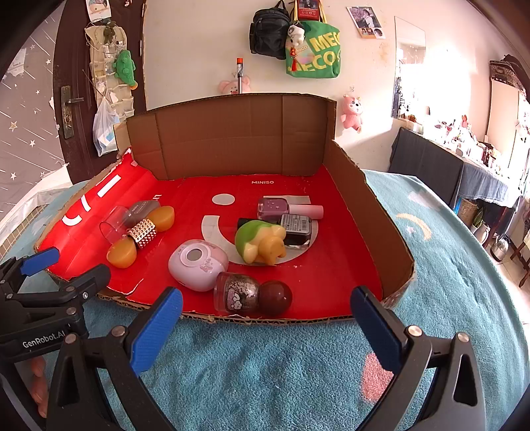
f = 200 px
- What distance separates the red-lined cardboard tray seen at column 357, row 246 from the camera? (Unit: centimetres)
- about 17.7 cm
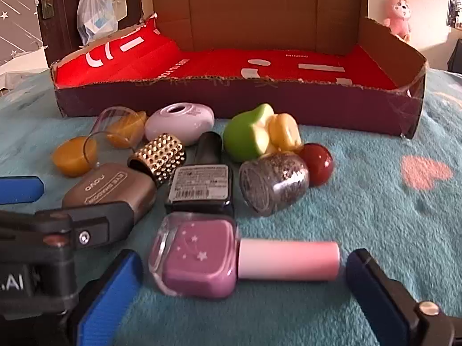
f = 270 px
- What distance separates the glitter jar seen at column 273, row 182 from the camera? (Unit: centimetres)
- about 13.3 cm
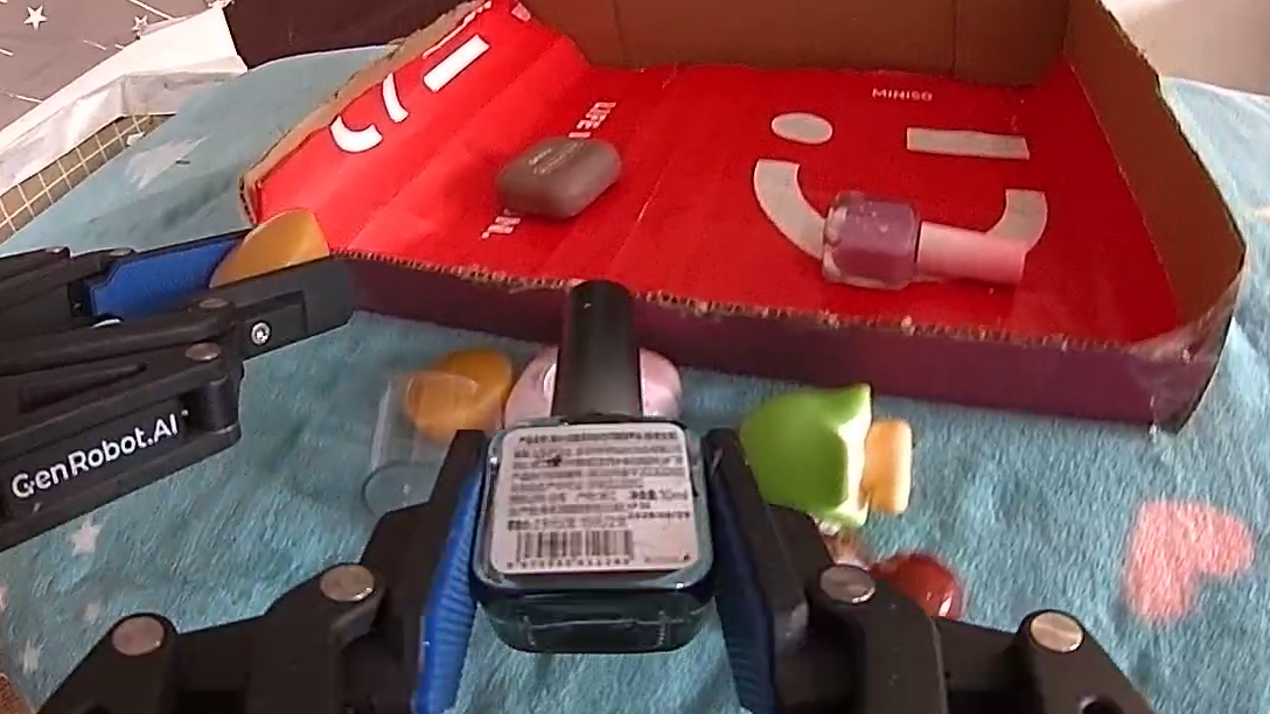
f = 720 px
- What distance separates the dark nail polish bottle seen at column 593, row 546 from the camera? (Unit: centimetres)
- about 9.3 cm
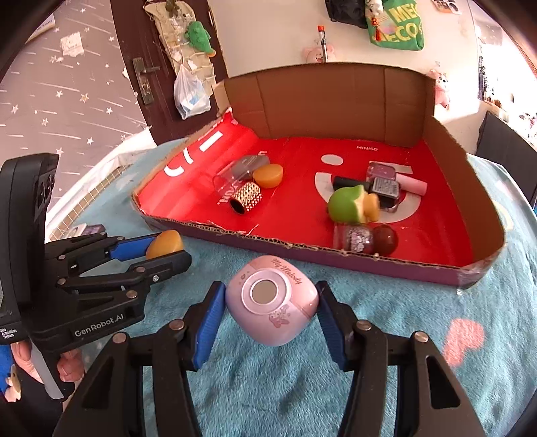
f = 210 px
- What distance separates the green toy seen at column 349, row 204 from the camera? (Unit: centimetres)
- about 16.4 cm
